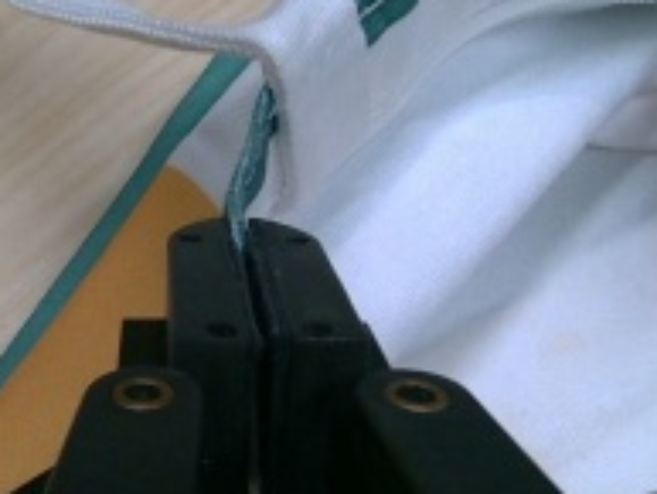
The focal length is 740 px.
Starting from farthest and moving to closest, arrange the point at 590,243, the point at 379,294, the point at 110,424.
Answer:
the point at 590,243
the point at 379,294
the point at 110,424

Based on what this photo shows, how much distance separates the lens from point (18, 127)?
186 millimetres

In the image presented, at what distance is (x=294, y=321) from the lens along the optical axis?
8.7 centimetres

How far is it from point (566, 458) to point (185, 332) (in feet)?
0.39

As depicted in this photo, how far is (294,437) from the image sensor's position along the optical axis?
0.09 m

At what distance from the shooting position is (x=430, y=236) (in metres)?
0.16

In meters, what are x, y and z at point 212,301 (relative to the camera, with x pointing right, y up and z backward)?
(-0.015, -0.007, -0.093)

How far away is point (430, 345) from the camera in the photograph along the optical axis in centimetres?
18.0

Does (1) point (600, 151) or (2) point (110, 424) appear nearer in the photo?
(2) point (110, 424)

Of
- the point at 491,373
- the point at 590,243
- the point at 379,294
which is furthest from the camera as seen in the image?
the point at 590,243

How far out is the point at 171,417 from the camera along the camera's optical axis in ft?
0.23

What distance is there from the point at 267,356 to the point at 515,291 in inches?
4.54

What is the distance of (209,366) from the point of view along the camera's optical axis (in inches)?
3.27

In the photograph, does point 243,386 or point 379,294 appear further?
point 379,294

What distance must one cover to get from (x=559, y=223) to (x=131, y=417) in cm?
15.3

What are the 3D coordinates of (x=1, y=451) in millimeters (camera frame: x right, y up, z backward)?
(-67, -42, -142)

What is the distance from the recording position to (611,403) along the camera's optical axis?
18.2cm

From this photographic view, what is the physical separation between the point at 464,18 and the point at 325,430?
10.7cm

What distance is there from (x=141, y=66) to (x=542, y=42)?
0.331ft

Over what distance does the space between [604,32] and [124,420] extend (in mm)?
151

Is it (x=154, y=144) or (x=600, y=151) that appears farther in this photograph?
(x=600, y=151)

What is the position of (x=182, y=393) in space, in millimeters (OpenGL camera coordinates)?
(-15, -15, -75)

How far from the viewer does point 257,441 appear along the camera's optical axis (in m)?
0.09
